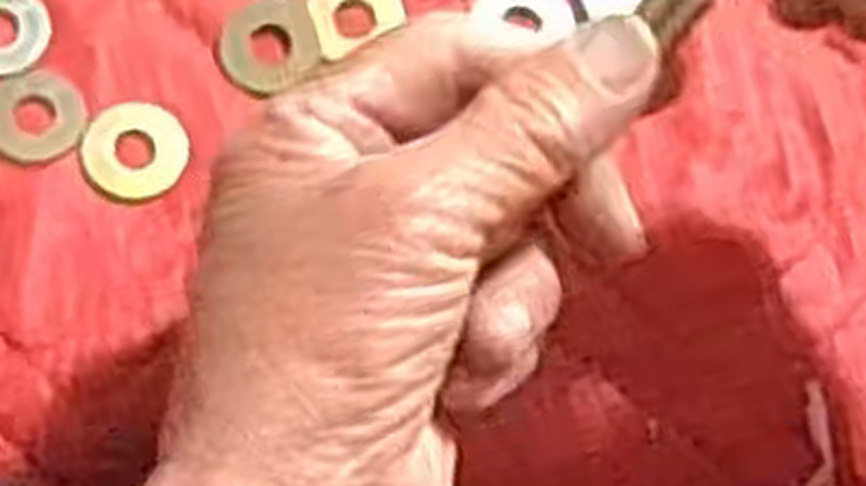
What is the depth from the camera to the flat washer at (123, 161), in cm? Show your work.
Edge pixels: (78, 152), (191, 152)
Real size across the view ≈ 2.7 cm
Apparent size = 191 - 78 = 113 px
Focal length ≈ 1660 px
Distance = focal length × real size / apparent size = 1660 × 2.7 / 113 = 39.7 cm
